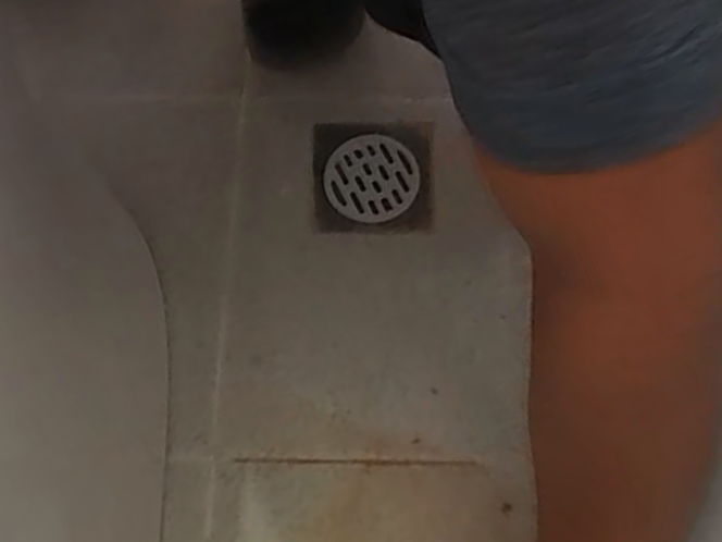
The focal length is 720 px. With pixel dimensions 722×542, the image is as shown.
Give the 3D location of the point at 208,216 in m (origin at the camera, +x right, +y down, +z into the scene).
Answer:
(-0.124, -0.045, 0.587)

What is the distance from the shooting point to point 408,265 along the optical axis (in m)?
0.568

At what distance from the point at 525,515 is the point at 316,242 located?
255 millimetres

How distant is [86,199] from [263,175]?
142 millimetres

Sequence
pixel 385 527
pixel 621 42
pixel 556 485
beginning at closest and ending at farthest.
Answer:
pixel 621 42, pixel 556 485, pixel 385 527

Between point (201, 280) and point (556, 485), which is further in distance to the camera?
point (201, 280)

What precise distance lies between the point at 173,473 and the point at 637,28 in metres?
0.451

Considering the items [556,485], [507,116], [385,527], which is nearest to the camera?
[507,116]

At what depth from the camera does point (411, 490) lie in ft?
1.696

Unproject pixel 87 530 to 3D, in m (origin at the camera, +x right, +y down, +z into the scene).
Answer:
(-0.194, 0.184, 0.512)

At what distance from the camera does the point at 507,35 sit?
19.5 cm

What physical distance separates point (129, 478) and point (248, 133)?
28.8 centimetres

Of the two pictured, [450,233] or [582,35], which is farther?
[450,233]

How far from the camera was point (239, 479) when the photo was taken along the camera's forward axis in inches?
20.53

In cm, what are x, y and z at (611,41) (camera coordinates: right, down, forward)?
(6.5, -6.0, 18.8)

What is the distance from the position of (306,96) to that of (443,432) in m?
0.300

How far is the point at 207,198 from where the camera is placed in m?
0.591

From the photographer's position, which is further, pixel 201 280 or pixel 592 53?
pixel 201 280

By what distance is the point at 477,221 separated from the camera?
56.9cm

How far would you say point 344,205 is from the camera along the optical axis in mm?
586

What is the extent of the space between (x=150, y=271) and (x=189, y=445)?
13.9 centimetres

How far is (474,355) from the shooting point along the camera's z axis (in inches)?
21.53

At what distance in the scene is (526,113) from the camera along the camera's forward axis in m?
0.209
